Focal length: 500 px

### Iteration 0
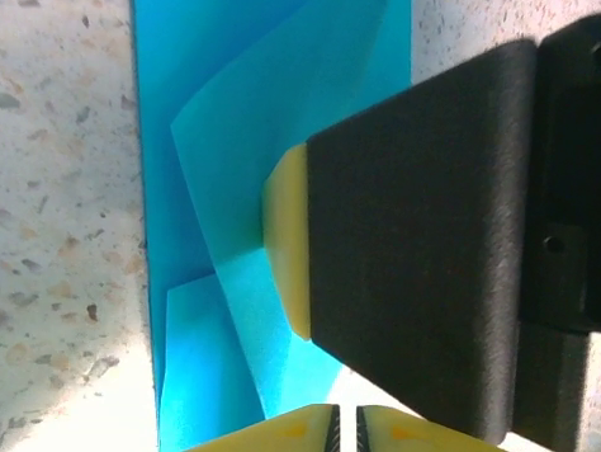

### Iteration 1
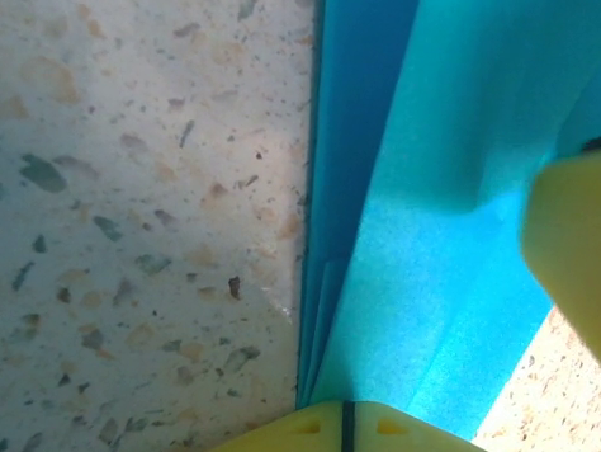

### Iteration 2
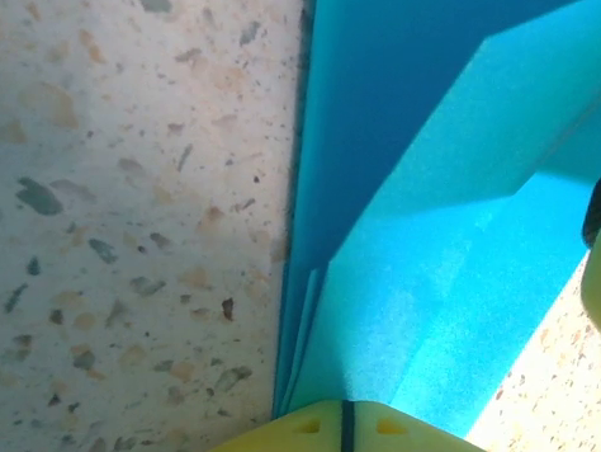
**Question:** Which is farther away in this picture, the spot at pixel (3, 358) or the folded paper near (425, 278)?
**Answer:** The folded paper near (425, 278).

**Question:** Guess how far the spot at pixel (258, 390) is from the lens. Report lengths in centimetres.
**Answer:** Roughly 8.2cm.

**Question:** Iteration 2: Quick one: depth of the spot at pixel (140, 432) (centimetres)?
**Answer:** Roughly 7.2cm.

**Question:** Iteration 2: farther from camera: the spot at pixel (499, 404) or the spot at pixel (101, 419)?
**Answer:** The spot at pixel (499, 404).

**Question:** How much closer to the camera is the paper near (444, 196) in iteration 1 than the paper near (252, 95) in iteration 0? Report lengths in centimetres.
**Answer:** 3.4cm.

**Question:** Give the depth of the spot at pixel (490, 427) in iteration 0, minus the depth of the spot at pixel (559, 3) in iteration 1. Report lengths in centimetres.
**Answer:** -2.7cm.

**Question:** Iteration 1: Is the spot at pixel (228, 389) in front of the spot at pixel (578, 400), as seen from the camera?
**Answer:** Yep.

